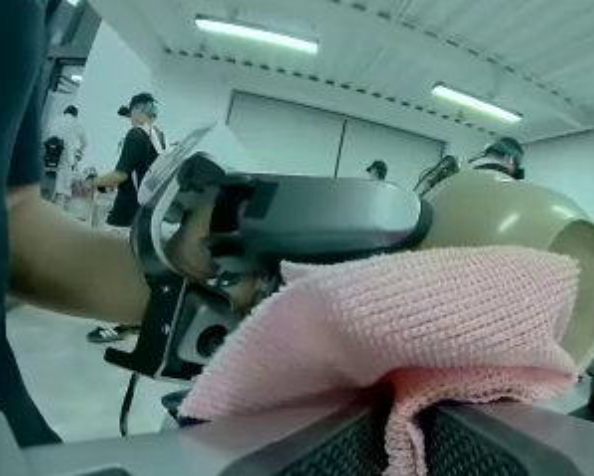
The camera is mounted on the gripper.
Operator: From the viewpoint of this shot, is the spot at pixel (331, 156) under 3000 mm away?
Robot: no
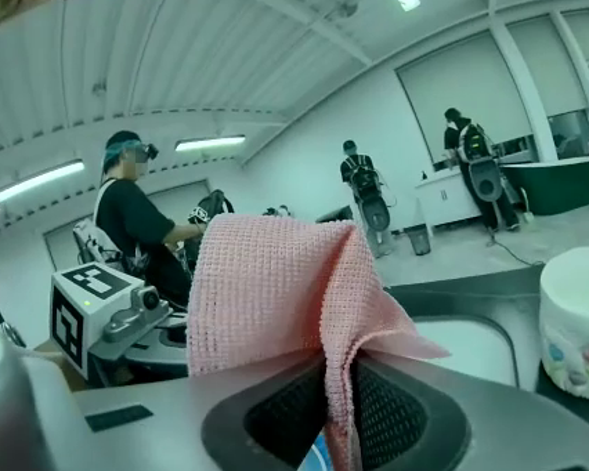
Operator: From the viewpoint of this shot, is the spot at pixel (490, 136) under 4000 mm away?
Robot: yes
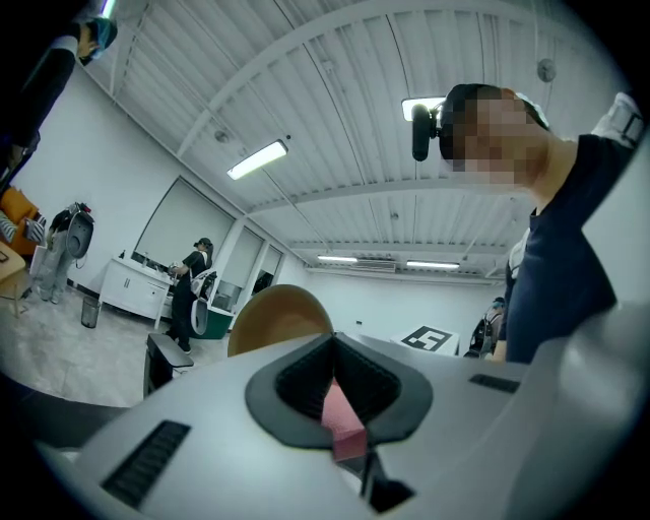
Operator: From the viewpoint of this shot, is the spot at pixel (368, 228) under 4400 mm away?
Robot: yes
